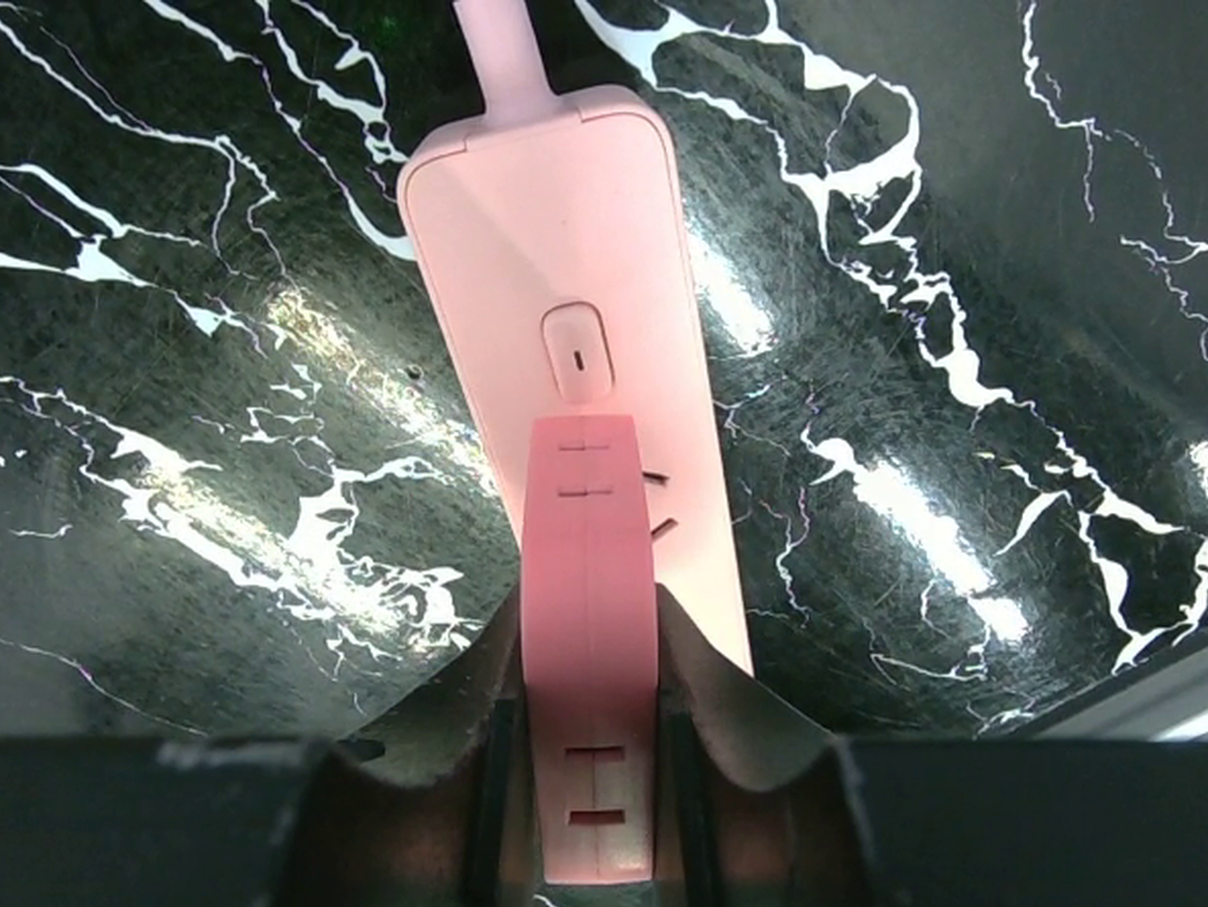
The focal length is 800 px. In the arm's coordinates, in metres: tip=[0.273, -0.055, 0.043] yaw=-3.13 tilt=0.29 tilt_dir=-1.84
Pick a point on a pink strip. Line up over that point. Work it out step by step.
Pink strip: pixel (555, 227)
Spot straight below the gripper: (591, 601)
Offset right in the image: about -0.003 m
Offset up in the image: about 0.065 m
Image right, in the arm's axes = (cos(yaw), sin(yaw)) = (cos(-3.13), sin(-3.13)) = (-1.000, -0.012)
Image up, in the arm's axes = (-sin(yaw), cos(yaw)) = (0.012, -1.000)
Move = offset right * image right + offset up * image up = -0.003 * (-1.000, -0.012) + 0.065 * (0.012, -1.000) = (0.004, -0.065) m
New position = tip + move = (0.273, -0.055) + (0.004, -0.065) = (0.277, -0.120) m
Distance to move = sqrt(0.004^2 + (-0.065)^2) = 0.065 m
Lined up already (within 0.02 m)? 0.065 >= 0.02, so no
